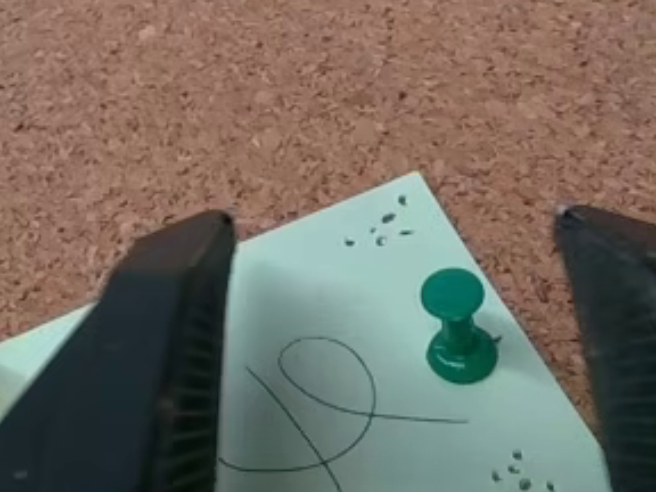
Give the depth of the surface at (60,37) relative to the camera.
~15.5cm.
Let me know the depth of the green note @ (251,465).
~9.9cm.
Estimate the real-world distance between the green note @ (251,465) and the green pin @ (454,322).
~2.7cm.
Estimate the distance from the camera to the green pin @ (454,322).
~9.4cm.
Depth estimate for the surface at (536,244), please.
~11.2cm.
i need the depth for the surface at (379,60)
~13.9cm.
